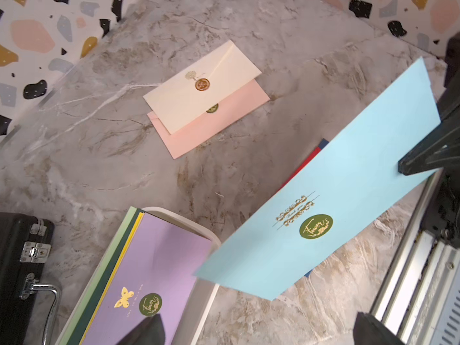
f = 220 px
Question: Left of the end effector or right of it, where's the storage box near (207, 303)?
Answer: Easy: left.

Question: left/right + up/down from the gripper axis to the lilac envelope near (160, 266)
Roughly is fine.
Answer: Shift 14 centimetres left and 13 centimetres down.

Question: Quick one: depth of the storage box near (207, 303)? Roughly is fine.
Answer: Depth: 29 centimetres.

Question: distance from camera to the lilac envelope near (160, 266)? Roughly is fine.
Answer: That's 32 centimetres.

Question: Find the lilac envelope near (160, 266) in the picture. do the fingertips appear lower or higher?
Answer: The fingertips are lower in the picture.

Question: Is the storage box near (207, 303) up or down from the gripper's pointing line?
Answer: Go down.

